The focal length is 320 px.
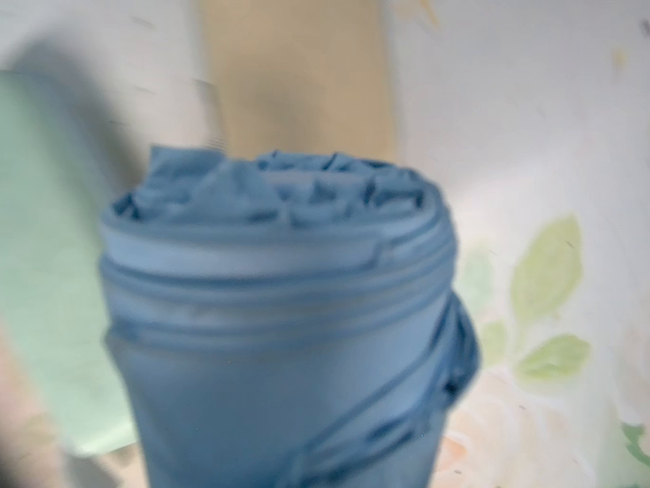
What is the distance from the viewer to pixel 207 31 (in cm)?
15.4

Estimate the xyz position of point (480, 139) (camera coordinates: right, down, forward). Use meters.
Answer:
(0.072, -0.046, 0.170)

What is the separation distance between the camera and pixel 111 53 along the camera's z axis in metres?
0.153

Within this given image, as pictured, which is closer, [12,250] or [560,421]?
[12,250]

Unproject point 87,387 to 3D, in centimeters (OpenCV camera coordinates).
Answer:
(-11.1, 6.2, 13.3)

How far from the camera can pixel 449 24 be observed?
0.537ft

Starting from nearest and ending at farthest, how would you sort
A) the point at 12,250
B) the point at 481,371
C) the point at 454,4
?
1. the point at 12,250
2. the point at 454,4
3. the point at 481,371

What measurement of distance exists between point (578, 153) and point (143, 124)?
212mm

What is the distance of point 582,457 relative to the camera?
19.2 cm

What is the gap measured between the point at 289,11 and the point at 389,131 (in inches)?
2.76

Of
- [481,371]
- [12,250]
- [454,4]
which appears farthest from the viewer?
[481,371]

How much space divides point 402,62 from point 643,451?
22.7cm

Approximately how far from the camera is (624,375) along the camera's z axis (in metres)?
0.188

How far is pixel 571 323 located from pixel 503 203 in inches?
2.70

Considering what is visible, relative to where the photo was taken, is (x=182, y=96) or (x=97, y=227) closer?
(x=97, y=227)

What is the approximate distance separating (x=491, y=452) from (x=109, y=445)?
7.94 inches

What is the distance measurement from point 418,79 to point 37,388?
0.228 meters

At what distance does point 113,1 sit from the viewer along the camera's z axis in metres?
0.151

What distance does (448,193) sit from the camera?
171 millimetres

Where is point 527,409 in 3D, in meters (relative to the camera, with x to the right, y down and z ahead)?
(0.106, 0.083, 0.187)

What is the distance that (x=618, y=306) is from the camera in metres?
0.184

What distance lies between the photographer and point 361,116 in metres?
0.164
